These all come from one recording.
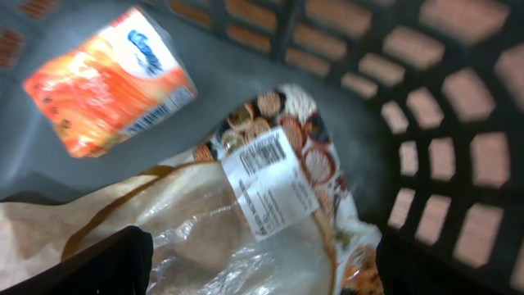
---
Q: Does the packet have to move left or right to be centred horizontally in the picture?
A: right
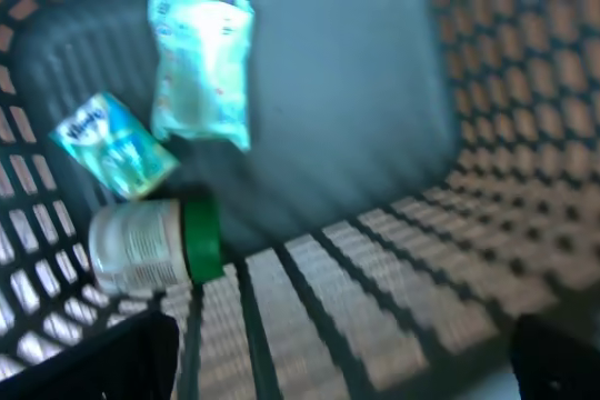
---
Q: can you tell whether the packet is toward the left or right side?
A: left
